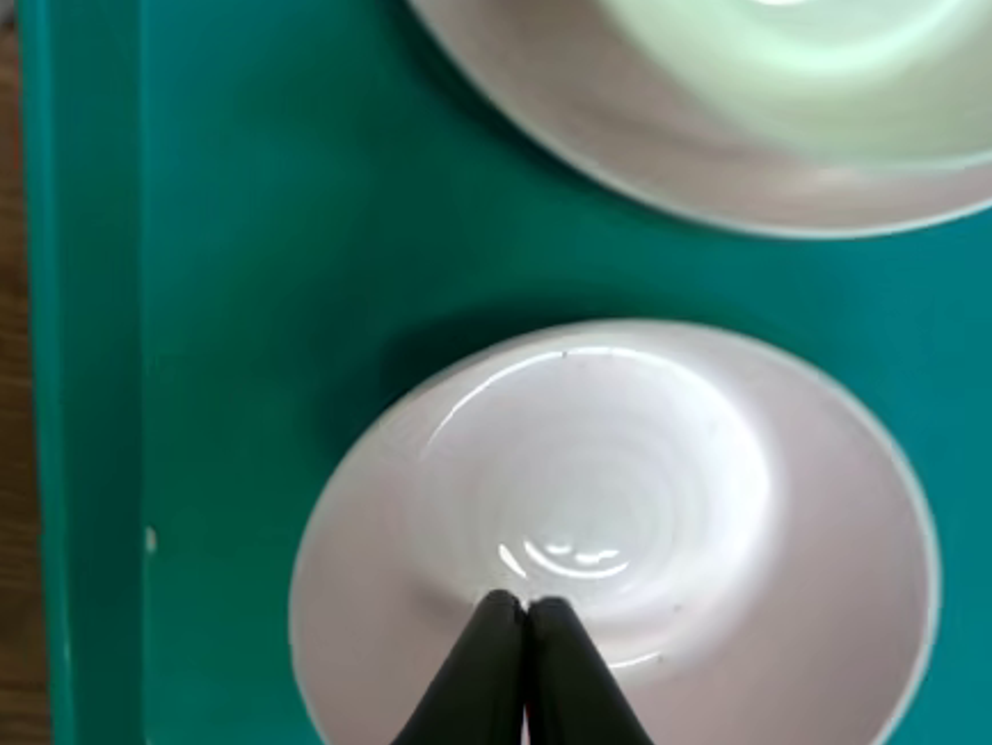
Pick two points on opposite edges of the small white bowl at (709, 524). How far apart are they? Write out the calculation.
True size ~ 13.3 cm
Edge pixels: (300, 546), (936, 546)
Apparent size = 936 - 300 = 636 px
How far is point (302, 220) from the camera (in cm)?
16.1
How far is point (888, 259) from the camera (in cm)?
16.7
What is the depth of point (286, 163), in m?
0.157
